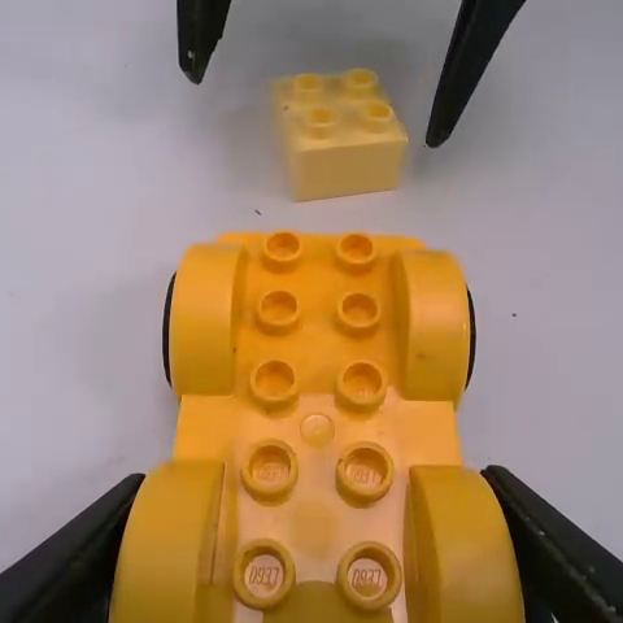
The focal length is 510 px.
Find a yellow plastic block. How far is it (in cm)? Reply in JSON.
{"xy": [343, 135], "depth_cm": 13.8}
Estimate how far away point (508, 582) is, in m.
0.069
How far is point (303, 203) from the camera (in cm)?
15.0
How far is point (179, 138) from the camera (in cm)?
16.3
